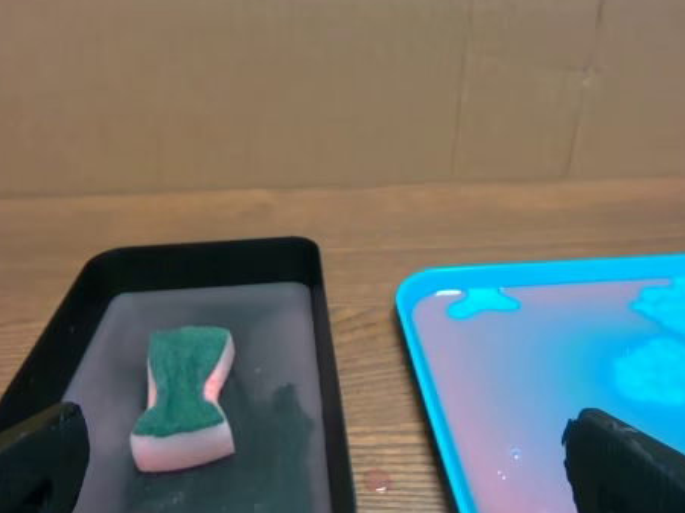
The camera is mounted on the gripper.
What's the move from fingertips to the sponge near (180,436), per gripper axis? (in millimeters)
80 mm left, 131 mm down, 124 mm forward.
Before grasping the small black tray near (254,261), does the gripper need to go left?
Yes.
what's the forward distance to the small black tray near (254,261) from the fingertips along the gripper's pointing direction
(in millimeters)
301 mm.
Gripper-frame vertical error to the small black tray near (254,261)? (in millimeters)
115 mm down.
